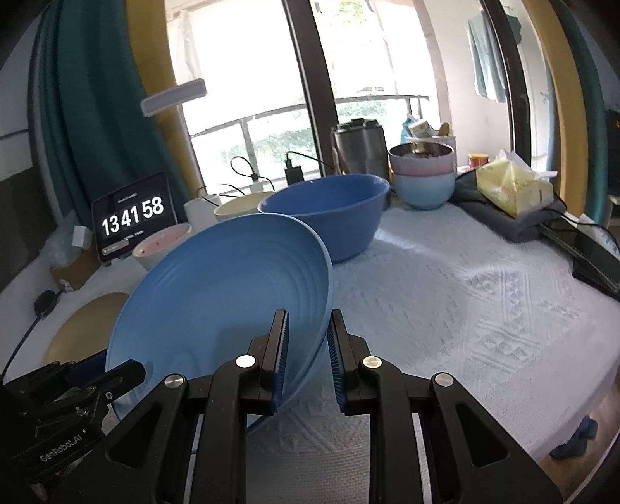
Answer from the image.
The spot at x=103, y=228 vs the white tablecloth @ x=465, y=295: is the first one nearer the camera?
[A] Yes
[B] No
B
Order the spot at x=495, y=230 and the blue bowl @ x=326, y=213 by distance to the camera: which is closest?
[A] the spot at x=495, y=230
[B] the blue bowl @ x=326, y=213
B
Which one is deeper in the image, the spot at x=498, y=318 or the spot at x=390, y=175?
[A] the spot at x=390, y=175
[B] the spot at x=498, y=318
A
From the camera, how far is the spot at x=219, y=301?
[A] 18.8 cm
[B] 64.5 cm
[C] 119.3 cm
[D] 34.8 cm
A
